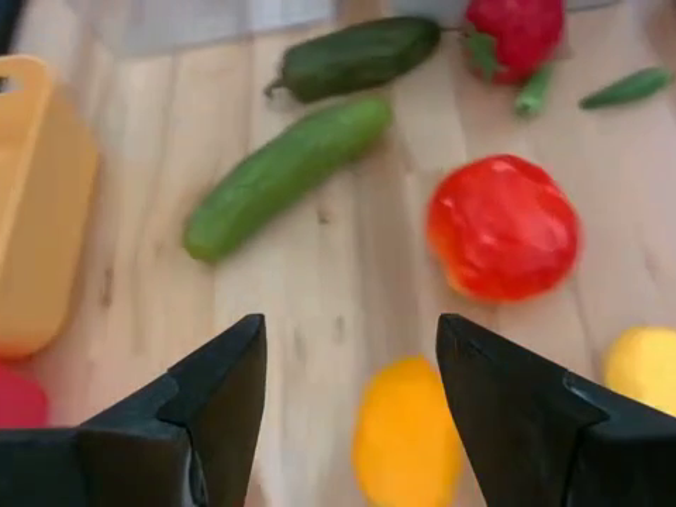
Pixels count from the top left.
Measured against the claw, the red tomato near (504, 226) lies right.
Lining the jaws up with the yellow lemon near (658, 368) requires a translation of fifteen centimetres to the right and six centimetres down.
Only counting the approach direction, the yellow lemon near (658, 368) is forward of the fingertip plane by eight centimetres.
From where the picture was taken, the red tomato near (504, 226) is about twenty-two centimetres away.
